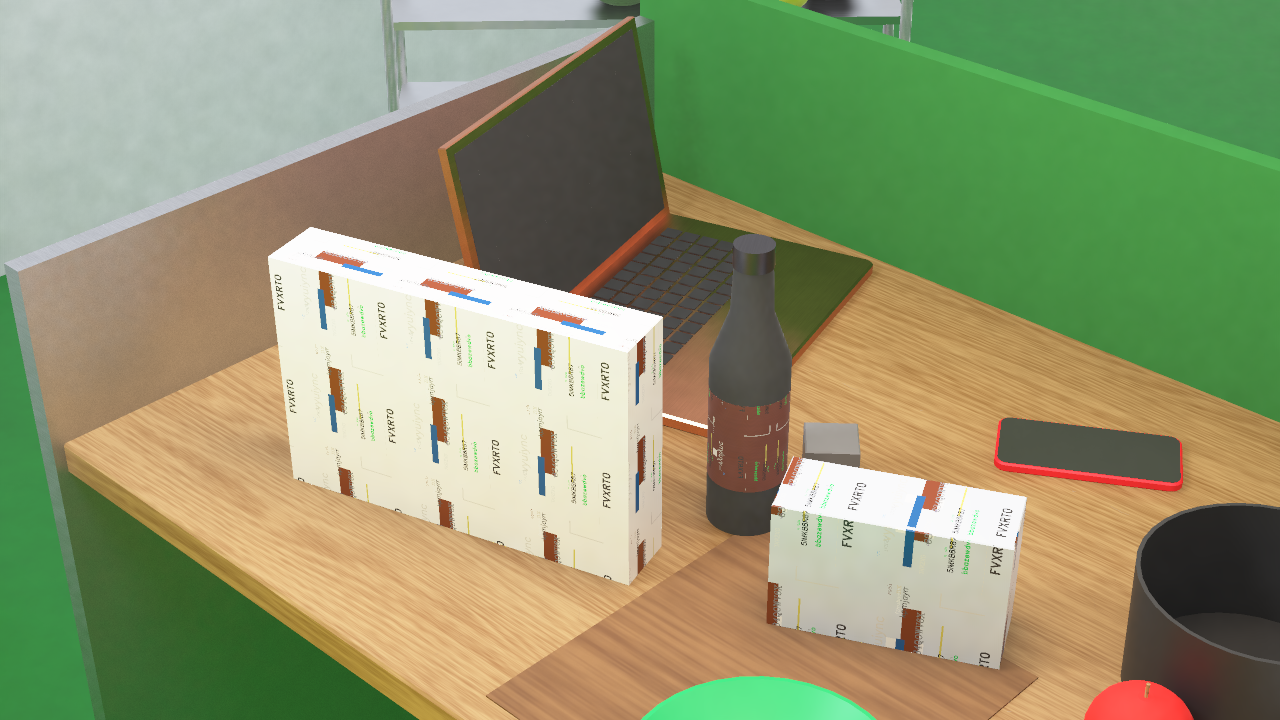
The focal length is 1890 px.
Could you work out the distance between the phone at (1089,454) and the spot at (574,231)? No need to be exact. Tell me briefly.
=> Close to 0.5 meters.
Tell me the distance from the viewpoint to the laptop at (611,220). No need to be exact. Tell me briefly.
=> Close to 1.8 meters.
which one is more distant the spot at (3,82) or the box at (894,561)
Answer in a sentence.
=> That's the spot at (3,82).
